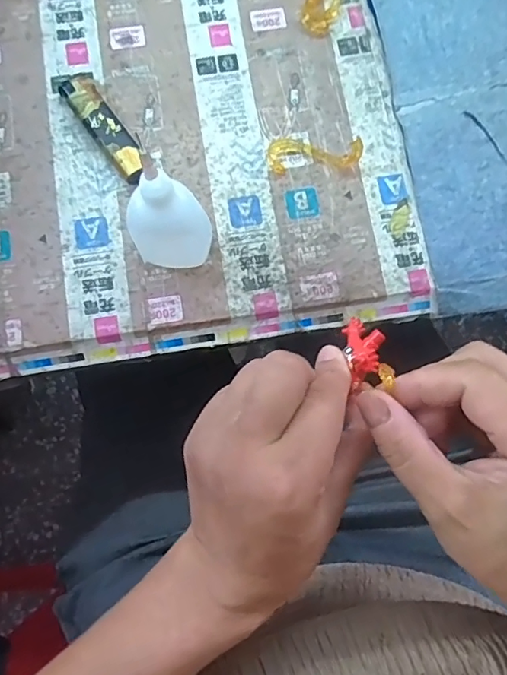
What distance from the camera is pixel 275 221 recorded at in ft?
1.05

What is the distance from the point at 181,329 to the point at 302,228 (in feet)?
0.32

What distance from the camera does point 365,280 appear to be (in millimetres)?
313

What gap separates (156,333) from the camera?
12.13 inches

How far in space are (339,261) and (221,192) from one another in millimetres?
87

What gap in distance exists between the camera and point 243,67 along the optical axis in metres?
0.34

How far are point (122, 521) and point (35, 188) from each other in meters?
0.26

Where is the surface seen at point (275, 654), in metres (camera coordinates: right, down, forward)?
(0.013, 0.178, 0.286)

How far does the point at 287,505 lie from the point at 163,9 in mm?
333

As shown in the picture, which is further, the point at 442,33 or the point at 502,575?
the point at 442,33

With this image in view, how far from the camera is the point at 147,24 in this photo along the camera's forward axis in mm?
344

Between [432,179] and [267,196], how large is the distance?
105 millimetres

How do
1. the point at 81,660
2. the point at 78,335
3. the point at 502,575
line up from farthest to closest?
the point at 78,335 → the point at 81,660 → the point at 502,575

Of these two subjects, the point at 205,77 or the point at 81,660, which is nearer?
the point at 81,660

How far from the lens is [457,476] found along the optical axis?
8.51 inches

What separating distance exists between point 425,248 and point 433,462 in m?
0.15

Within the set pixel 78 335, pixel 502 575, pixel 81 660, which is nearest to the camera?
pixel 502 575

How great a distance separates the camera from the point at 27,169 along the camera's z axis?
322mm

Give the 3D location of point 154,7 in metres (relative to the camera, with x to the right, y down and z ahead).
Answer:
(-0.067, -0.225, 0.347)

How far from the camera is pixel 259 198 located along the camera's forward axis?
0.32m

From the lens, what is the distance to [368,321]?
0.32 meters

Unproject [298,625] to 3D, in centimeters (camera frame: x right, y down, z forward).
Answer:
(2.6, 16.6, 29.4)

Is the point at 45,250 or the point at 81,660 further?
the point at 45,250
